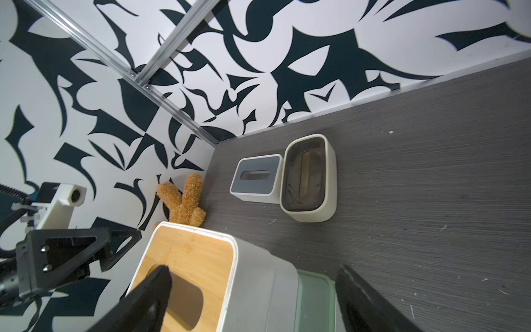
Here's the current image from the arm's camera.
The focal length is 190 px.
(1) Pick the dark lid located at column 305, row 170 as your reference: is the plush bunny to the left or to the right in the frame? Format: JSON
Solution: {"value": "left"}
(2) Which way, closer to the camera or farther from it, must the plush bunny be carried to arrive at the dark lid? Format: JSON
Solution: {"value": "closer"}
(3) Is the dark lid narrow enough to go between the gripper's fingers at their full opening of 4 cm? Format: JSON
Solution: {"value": false}
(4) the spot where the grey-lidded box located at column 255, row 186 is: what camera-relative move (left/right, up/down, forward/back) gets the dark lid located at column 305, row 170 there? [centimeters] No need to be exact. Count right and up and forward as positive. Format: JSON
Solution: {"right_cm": -12, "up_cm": -5, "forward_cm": 9}
